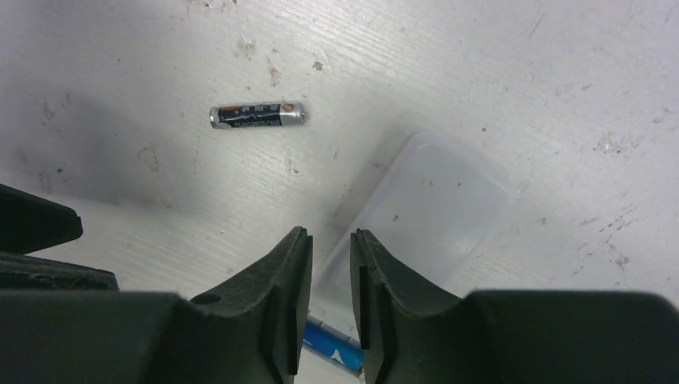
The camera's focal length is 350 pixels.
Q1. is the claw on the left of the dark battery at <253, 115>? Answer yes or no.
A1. No

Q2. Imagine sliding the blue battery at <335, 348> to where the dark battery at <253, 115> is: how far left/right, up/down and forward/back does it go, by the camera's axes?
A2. Left 1.5 inches, up 4.6 inches, back 0.9 inches

